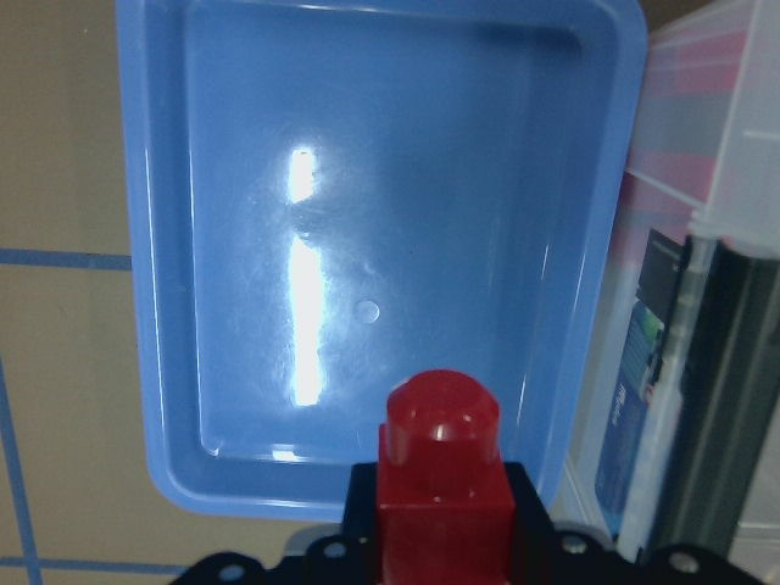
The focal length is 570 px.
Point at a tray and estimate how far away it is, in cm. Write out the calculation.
Location: (367, 182)
Edges: (133, 260), (603, 260)
Size in pixels = 603 - 133 = 470 px
True size ≈ 25.9 cm
Distance = focal length * true size / size in pixels = 570 * 25.9 / 470 = 31.4 cm
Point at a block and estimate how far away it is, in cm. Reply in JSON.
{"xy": [438, 482], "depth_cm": 12.7}
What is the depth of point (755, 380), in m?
0.175
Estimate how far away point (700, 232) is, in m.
0.180
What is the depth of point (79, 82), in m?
0.310
